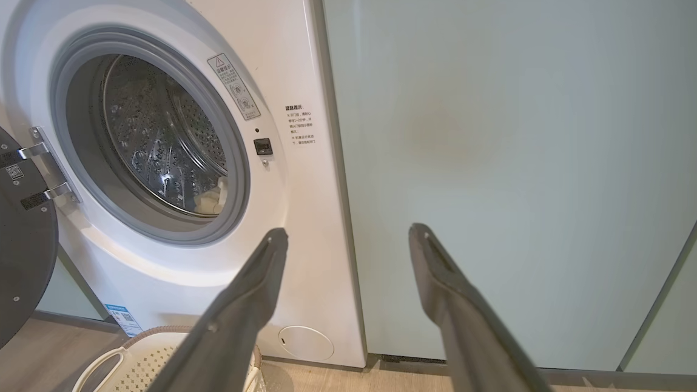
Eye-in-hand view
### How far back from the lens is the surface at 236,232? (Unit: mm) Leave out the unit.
475

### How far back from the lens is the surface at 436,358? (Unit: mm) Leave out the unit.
514

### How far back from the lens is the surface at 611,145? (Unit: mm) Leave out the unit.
297

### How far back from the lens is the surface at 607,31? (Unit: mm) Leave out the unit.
250

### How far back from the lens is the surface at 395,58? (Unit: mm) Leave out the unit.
292

